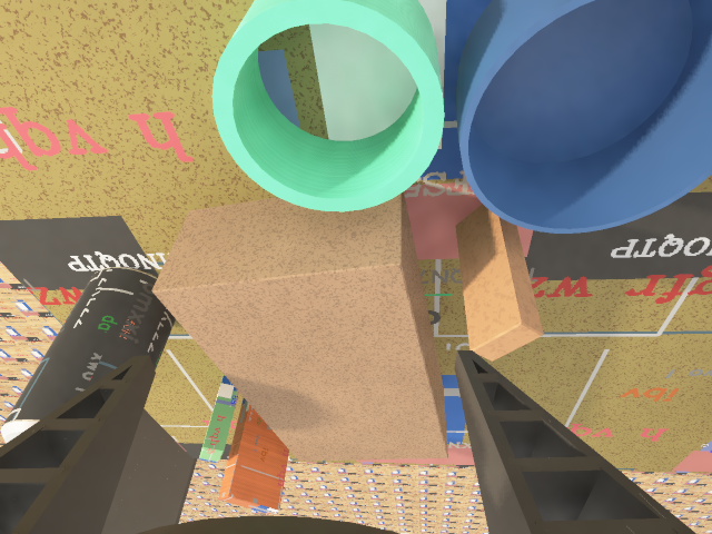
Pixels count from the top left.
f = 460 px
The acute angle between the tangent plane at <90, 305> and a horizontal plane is 90 degrees.
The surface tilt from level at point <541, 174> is 85 degrees.
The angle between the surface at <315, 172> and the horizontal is 90 degrees.
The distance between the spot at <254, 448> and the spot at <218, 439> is 0.040 meters.
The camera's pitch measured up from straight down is 48 degrees.
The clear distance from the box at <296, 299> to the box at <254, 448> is 0.018 meters.
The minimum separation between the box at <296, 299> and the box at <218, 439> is 0.046 meters.
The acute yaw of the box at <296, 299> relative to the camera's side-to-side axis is 77 degrees.
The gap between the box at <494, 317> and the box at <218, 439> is 0.255 meters.
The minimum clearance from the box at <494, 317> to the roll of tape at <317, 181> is 0.065 meters.
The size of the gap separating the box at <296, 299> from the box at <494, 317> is 0.027 meters.
